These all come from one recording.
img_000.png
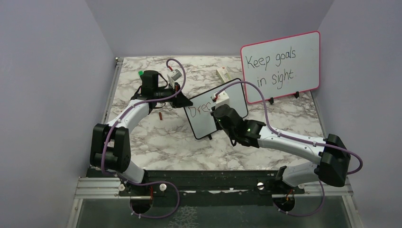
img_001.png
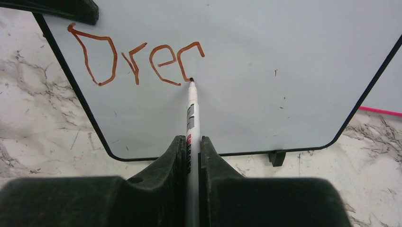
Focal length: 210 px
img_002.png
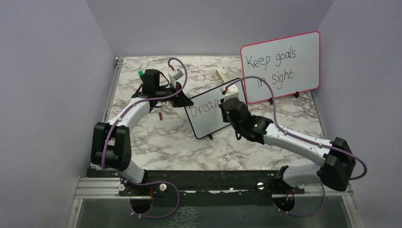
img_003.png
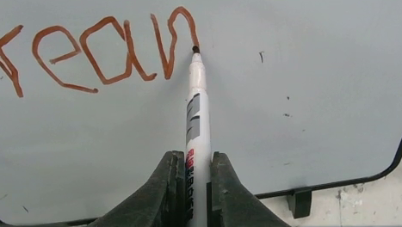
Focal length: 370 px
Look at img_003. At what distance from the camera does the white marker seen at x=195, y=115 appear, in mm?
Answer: 155 millimetres
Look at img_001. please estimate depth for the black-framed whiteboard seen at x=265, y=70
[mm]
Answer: 196 millimetres
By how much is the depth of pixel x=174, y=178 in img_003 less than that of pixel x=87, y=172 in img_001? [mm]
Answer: 165 millimetres
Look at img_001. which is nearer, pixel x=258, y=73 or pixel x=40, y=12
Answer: pixel x=40, y=12
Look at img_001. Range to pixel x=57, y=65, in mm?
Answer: 312 millimetres
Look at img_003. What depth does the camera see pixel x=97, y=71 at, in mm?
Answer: 196 millimetres
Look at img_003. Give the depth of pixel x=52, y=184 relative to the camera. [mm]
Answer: 248 millimetres
